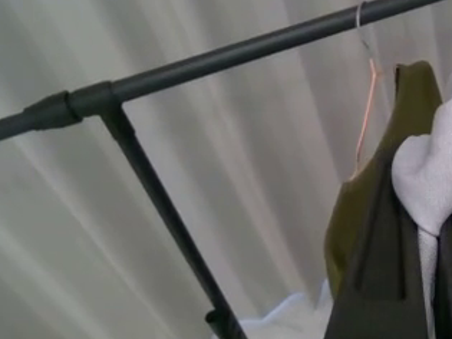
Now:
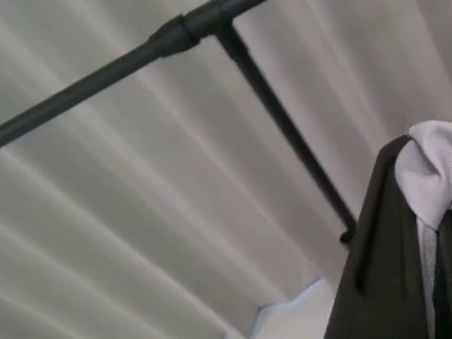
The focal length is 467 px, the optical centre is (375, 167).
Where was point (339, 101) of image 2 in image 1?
[221, 165]
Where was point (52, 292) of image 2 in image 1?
out of view
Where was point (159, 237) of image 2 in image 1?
out of view
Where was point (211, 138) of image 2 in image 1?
[73, 190]
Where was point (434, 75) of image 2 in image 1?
[318, 150]
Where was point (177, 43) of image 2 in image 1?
[56, 119]
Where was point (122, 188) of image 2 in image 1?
out of view
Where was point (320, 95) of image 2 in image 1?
[202, 157]
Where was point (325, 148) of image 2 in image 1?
[200, 210]
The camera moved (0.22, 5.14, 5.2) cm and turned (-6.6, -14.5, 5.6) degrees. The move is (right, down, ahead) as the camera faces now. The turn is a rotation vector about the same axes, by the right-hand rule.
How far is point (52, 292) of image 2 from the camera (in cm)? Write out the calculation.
Match in image 1: out of view, so can't triangulate
Depth ≈ 132.6 cm
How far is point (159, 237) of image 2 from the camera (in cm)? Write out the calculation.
Match in image 1: out of view, so can't triangulate
Depth ≈ 138.0 cm
